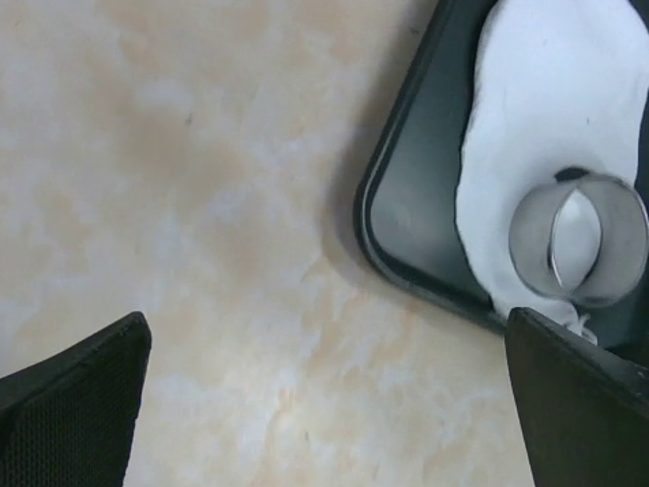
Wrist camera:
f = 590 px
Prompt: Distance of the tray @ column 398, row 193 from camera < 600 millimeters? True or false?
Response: True.

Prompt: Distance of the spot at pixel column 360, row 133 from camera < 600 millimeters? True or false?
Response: True.

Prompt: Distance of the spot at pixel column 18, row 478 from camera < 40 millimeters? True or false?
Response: False.

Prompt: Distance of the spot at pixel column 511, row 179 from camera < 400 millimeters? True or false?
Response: True.

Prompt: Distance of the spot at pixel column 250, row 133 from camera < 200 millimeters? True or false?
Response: False.

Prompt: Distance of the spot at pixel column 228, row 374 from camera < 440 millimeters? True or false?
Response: True.

